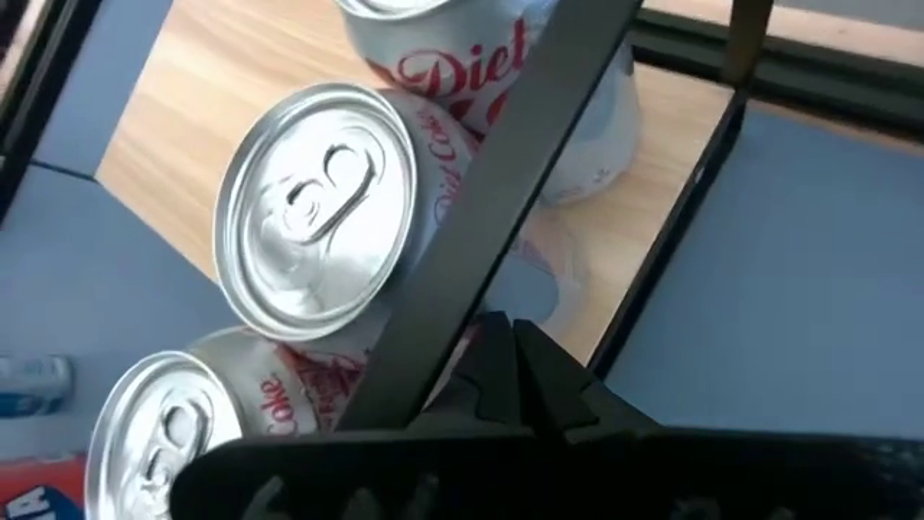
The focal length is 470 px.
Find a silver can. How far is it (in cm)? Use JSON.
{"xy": [351, 161], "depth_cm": 10.0}
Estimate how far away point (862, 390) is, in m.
0.182
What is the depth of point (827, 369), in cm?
18.8
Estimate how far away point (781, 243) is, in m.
0.200
